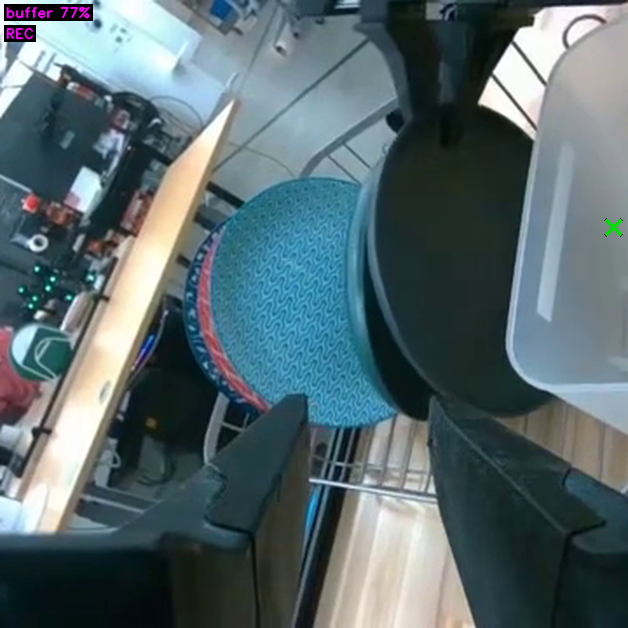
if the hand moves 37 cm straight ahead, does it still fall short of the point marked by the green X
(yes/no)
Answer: no
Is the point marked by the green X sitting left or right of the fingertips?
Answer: right
